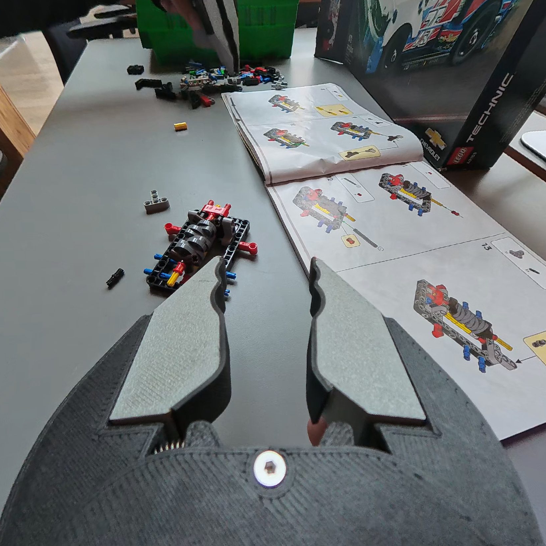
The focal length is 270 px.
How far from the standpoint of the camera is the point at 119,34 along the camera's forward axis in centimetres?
93.6

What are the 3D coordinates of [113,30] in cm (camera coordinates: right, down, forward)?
(-52.7, -79.1, 91.1)

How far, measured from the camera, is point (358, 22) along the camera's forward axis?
47.4cm

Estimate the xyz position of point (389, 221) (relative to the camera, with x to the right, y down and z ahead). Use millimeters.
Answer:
(109, -47, 256)

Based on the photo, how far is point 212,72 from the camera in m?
0.50

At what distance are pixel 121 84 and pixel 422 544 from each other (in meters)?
0.63

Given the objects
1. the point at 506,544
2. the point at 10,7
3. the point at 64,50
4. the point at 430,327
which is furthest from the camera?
the point at 64,50

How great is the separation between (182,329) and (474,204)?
0.31m

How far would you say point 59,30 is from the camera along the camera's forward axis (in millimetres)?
941

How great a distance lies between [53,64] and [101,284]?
12.074 ft

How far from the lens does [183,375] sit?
70 mm

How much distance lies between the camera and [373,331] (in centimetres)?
8.7

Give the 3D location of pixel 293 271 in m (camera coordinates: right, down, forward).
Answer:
(0.017, 0.000, 0.223)

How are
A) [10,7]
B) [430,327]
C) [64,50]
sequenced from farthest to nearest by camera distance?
[64,50] → [10,7] → [430,327]

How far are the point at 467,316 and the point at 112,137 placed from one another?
44.1 cm

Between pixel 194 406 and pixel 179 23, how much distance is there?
0.65 meters

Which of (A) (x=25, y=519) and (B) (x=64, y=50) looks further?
(B) (x=64, y=50)

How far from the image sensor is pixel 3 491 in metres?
0.13

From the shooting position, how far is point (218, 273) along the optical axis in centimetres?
11.8

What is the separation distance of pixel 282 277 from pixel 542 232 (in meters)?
0.25

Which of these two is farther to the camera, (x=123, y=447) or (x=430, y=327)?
(x=430, y=327)

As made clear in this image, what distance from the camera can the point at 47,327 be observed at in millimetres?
186

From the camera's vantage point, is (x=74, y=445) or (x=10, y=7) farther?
(x=10, y=7)
